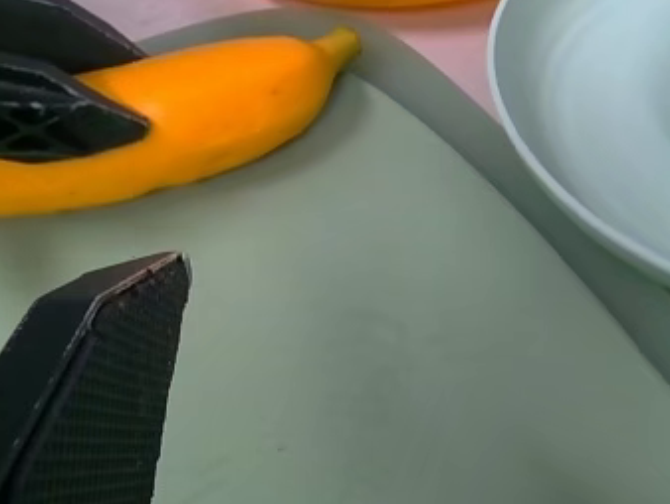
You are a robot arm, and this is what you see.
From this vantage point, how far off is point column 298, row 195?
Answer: 0.232 m
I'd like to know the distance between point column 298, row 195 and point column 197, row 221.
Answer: 0.030 m
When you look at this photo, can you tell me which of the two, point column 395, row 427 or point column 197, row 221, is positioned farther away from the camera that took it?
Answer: Point column 197, row 221
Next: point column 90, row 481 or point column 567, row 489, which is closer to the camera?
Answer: Point column 90, row 481
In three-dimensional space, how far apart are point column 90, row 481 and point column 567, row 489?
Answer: 0.122 m
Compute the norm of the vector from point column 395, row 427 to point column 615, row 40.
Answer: 0.147 m
